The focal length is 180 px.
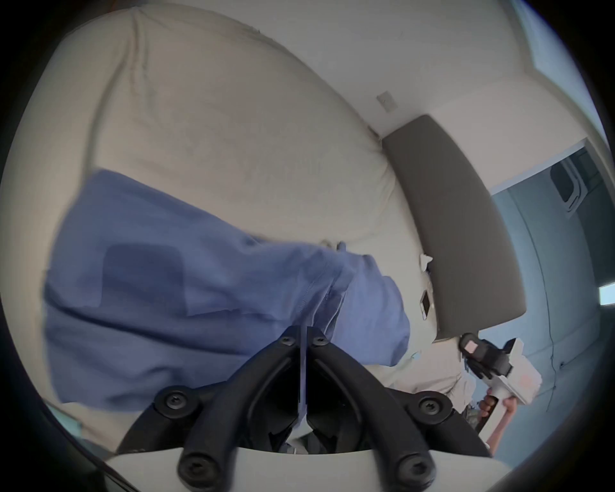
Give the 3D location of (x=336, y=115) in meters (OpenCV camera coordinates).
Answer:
(0.119, -0.544, 0.624)

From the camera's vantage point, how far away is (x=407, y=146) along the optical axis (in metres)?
1.09

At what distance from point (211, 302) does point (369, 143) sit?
1098mm

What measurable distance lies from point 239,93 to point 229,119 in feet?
0.31

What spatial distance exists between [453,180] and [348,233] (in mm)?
983

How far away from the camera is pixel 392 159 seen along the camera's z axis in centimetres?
117.1

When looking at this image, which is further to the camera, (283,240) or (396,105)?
(396,105)

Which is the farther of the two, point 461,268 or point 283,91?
point 461,268

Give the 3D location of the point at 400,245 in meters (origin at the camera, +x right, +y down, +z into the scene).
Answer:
(0.322, -0.005, 0.584)

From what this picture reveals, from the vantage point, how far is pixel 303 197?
262 millimetres

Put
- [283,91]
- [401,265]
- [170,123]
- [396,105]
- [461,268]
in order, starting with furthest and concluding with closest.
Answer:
1. [396,105]
2. [461,268]
3. [401,265]
4. [283,91]
5. [170,123]

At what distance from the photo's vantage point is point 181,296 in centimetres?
11.8

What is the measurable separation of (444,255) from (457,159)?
2.051ft

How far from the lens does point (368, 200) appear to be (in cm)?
48.6

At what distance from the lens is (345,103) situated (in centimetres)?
102.4

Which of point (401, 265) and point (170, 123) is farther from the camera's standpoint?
point (401, 265)

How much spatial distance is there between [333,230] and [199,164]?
0.703 feet

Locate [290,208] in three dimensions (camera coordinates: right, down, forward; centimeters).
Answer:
(-2.2, -5.0, 23.4)

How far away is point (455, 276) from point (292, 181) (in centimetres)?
90.8

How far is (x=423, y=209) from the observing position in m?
0.92

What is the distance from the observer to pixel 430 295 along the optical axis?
724mm

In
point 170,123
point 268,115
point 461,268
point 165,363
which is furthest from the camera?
point 461,268

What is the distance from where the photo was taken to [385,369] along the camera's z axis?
0.28 m
